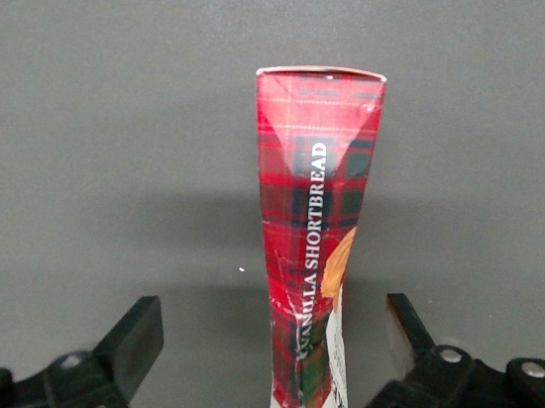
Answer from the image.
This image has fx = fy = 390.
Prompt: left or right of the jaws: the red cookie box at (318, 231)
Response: right

